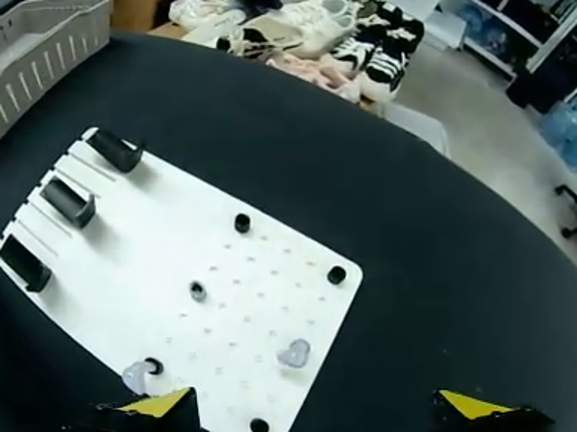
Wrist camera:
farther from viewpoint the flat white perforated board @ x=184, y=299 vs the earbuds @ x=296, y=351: flat white perforated board
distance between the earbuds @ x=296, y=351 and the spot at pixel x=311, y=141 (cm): 21
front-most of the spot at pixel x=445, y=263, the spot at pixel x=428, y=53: spot at pixel x=445, y=263
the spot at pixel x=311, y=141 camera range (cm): 31
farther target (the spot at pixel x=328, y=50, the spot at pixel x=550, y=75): spot at pixel x=550, y=75
